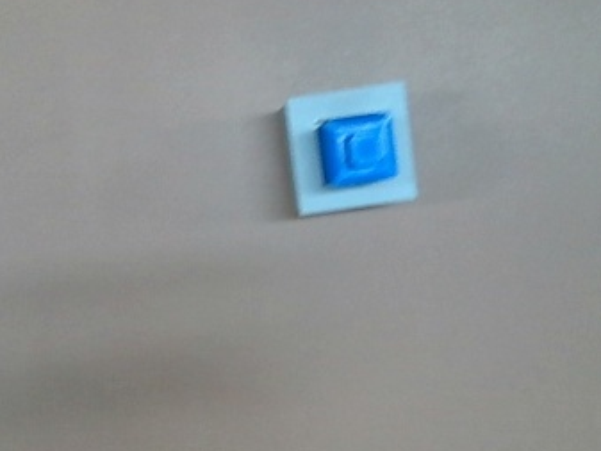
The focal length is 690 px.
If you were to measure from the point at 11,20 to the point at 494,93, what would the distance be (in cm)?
42.7

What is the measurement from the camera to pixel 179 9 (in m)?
0.599

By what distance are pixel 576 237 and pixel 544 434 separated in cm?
18.3

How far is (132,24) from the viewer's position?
1.958 feet

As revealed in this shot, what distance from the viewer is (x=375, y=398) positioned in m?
0.633

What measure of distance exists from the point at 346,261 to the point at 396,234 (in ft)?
0.165

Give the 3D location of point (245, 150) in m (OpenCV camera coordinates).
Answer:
(-0.050, -0.066, 0.612)

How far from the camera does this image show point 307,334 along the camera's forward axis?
626 mm

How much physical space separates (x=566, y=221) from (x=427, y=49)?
197mm

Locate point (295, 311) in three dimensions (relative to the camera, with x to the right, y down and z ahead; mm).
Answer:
(-6, 78, 624)

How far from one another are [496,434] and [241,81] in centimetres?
39.7

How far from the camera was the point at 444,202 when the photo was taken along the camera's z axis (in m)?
0.627

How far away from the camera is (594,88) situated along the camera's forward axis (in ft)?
2.065

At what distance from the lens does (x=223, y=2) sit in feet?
1.973

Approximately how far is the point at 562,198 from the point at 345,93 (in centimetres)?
23.2

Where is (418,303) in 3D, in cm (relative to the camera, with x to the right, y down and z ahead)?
(10.5, 7.1, 63.1)

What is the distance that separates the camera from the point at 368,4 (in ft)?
2.004

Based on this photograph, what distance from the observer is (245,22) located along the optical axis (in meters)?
0.604
